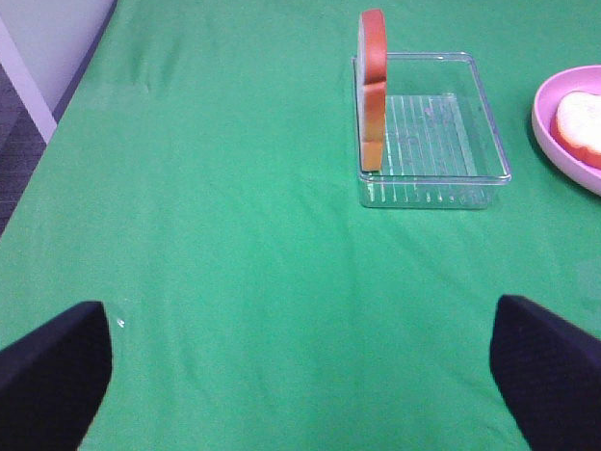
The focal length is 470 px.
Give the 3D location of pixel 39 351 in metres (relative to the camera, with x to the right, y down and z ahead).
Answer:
(-0.050, 0.024, 0.092)

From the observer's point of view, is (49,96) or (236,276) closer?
(236,276)

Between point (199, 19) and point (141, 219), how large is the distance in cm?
35.6

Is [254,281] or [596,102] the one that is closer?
[254,281]

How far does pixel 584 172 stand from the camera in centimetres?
44.8

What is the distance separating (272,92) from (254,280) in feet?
0.85

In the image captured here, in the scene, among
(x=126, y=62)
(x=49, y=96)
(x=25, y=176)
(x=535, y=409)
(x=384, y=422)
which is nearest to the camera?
(x=535, y=409)

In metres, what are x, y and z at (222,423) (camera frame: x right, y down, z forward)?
(-0.055, 0.139, 0.344)

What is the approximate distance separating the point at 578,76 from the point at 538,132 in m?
0.11

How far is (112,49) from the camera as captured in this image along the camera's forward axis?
62.0cm

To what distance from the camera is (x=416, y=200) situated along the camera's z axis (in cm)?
45.1

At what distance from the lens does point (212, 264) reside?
0.42 metres

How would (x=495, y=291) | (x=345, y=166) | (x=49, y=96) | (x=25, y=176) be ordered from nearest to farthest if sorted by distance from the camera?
(x=495, y=291), (x=345, y=166), (x=49, y=96), (x=25, y=176)

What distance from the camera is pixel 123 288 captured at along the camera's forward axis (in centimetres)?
40.8

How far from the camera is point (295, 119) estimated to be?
53.8cm

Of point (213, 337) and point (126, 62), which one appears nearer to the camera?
point (213, 337)

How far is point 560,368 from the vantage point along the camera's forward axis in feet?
0.31

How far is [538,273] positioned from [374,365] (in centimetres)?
17.0

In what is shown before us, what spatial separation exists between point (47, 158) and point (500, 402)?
479 mm

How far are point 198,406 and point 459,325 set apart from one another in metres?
0.21

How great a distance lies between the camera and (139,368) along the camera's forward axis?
36.7 cm

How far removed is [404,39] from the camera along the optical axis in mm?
635

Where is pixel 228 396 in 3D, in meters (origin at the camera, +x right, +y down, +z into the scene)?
(-0.052, 0.125, 0.354)
